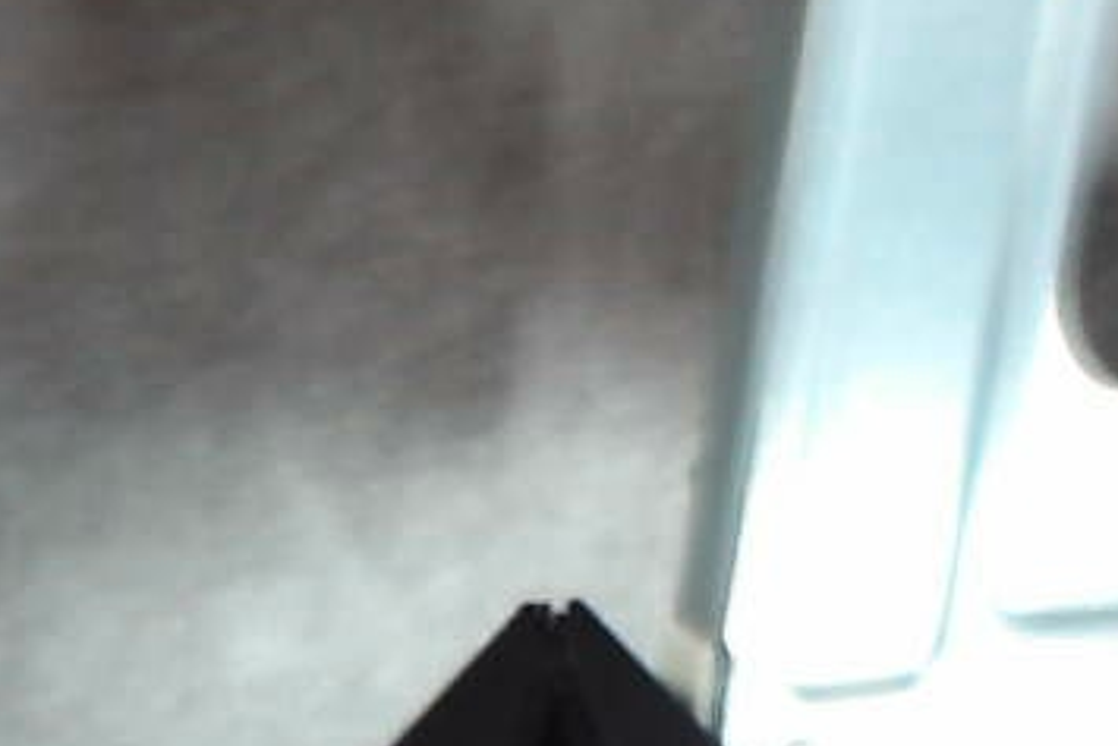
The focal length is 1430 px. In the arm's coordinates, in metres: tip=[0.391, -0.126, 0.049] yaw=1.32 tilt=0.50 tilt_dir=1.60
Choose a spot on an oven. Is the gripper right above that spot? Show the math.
Oven: pixel (1003, 552)
Going straight down, the gripper lands at: (386, 554)
Gap right in the image ≈ 0.048 m
Gap up in the image ≈ 0.006 m
Image right, in the arm's axes = (cos(yaw), sin(yaw)) = (cos(1.32), sin(1.32)) = (0.248, 0.969)
Image up, in the arm's axes = (-sin(yaw), cos(yaw)) = (-0.969, 0.248)
Move = gap right × image right + gap up × image up = 0.048 × (0.248, 0.969) + 0.006 × (-0.969, 0.248) = (0.006, 0.048) m
Target = tip + move = (0.391, -0.126) + (0.006, 0.048) = (0.397, -0.078) m
Distance to move = √(0.006² + 0.048²) = 0.048 m
Lined up (within 0.02 m)? 0.048 ≥ 0.02, so no
